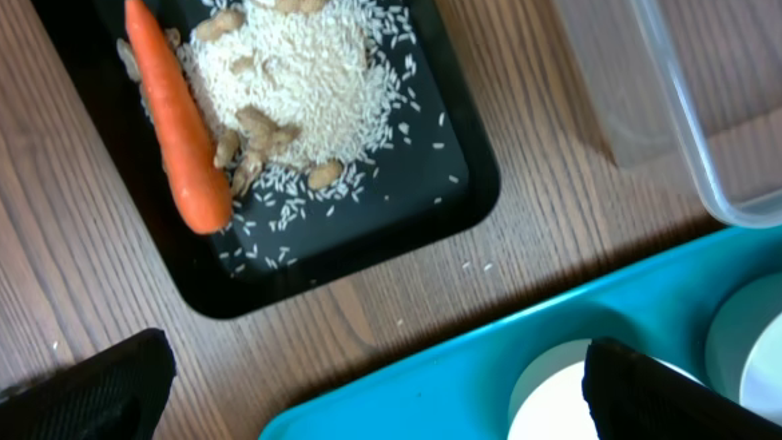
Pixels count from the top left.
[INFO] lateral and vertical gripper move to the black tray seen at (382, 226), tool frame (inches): right by 0.1, down by 2.4
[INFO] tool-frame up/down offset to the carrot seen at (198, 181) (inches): down by 0.9
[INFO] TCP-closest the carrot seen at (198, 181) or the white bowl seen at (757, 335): carrot
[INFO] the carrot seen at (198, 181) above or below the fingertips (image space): above
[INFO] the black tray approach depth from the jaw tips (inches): 6.4
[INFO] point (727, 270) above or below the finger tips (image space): above
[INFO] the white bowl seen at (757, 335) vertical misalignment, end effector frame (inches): down by 3.5
